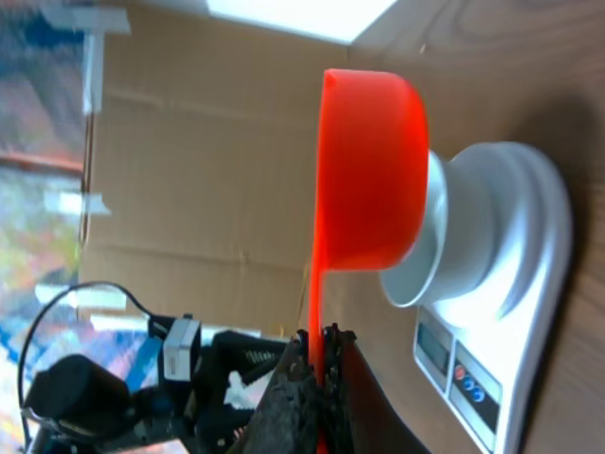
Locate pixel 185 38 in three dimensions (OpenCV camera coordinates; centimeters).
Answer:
(-28.0, -45.3, 98.1)

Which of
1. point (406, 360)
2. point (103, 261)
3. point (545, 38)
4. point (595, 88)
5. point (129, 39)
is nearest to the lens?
point (595, 88)

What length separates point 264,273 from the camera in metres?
1.13

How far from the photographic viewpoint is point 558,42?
0.29m

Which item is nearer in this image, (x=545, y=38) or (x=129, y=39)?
(x=545, y=38)

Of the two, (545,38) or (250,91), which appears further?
(250,91)

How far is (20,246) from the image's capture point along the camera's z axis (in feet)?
3.53

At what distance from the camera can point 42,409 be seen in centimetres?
35.3

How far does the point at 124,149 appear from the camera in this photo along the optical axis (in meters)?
1.02

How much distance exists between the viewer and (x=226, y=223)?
1088 mm

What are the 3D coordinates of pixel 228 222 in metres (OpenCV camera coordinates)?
(-0.195, -0.011, 1.088)

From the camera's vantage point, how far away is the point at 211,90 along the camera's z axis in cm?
100.8

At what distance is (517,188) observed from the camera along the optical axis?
25.9 cm

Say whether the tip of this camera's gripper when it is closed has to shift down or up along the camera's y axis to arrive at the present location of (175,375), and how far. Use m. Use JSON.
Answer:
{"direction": "down", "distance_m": 0.096}

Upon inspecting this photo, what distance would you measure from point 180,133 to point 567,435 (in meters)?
0.98

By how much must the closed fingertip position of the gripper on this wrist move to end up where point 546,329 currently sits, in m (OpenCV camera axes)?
(0.154, 0.031, 0.162)

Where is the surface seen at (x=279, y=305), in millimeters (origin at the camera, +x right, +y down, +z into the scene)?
(-65, 223, 1160)

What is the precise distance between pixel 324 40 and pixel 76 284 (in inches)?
35.83

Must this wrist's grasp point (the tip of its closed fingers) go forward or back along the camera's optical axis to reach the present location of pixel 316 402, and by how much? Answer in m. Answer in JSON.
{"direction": "back", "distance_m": 0.026}

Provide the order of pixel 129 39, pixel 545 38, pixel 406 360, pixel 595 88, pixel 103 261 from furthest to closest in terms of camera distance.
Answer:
pixel 103 261 → pixel 129 39 → pixel 406 360 → pixel 545 38 → pixel 595 88

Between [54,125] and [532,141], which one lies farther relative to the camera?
[54,125]

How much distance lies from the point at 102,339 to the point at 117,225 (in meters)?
0.34

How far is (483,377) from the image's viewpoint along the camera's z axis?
29.5 cm

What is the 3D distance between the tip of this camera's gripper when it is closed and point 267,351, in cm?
36.6

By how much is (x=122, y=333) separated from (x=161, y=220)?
0.35 m

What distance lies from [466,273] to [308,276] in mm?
889

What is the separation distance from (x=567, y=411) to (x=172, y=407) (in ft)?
1.05
